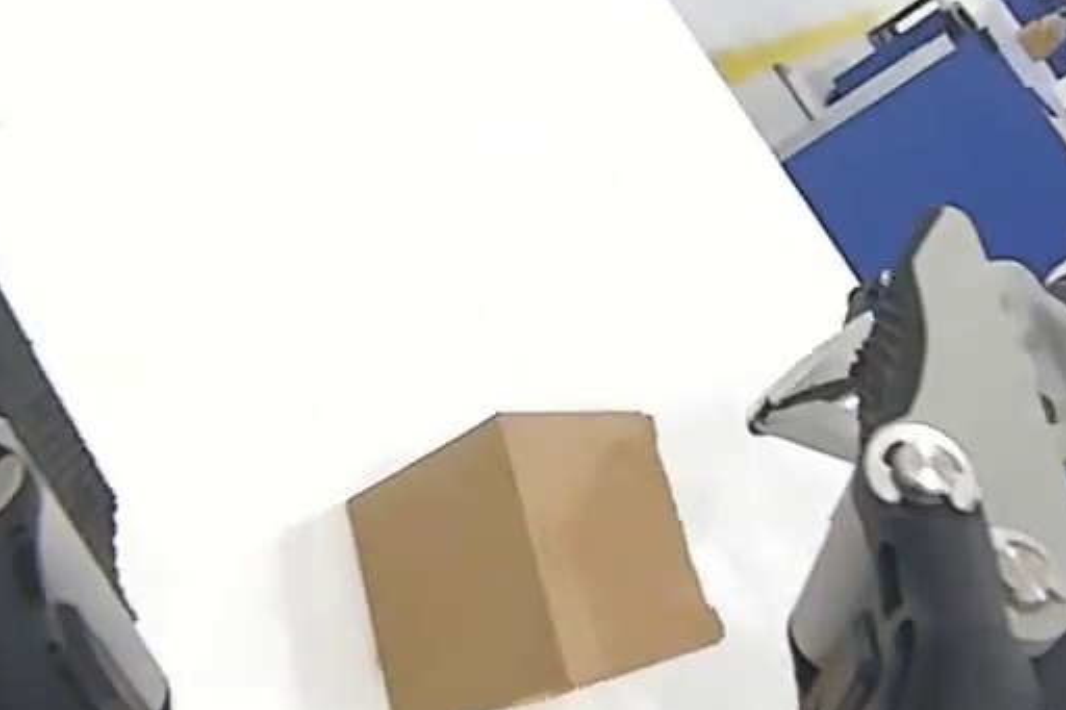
Teleop here, how wide is the cardboard so I can set the jaws (inches)?
=> Around 4.3 inches
